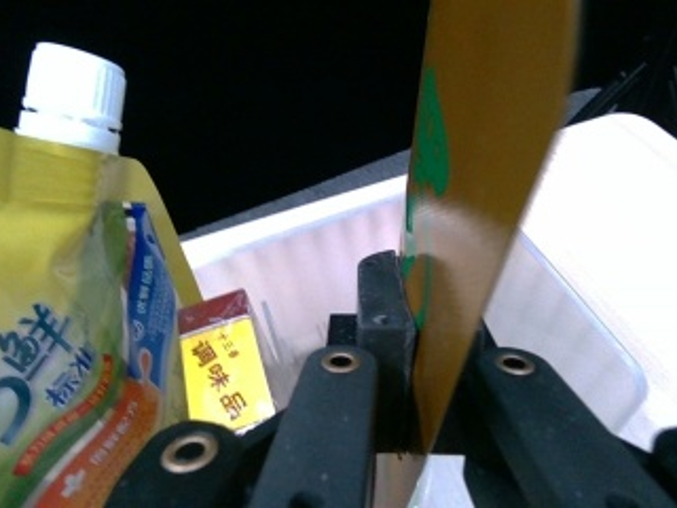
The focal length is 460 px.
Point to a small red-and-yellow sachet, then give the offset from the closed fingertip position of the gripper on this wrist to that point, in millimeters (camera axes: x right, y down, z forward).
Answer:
(227, 367), offset (-45, 27, 24)

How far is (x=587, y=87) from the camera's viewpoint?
108.5cm

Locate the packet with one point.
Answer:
(472, 178)

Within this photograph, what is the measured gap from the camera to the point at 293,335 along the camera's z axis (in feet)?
0.87

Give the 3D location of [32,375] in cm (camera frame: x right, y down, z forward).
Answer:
(-7.2, 2.9, 11.0)

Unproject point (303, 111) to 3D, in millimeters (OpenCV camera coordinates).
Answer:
(-62, -257, 830)

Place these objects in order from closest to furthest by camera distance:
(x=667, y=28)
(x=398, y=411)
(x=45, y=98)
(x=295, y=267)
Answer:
1. (x=398, y=411)
2. (x=45, y=98)
3. (x=295, y=267)
4. (x=667, y=28)

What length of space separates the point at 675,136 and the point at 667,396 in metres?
1.10

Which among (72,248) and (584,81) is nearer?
(72,248)

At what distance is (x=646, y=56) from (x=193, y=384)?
4.176 ft

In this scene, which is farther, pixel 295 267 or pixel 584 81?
pixel 584 81

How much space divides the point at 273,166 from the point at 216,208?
0.15m

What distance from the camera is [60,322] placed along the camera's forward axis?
0.368ft

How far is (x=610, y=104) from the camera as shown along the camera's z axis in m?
1.12

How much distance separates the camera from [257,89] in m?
0.77

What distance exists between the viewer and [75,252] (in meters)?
0.12

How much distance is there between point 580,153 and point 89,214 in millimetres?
364

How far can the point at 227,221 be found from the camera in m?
0.95

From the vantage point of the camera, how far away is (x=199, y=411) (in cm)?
12.8
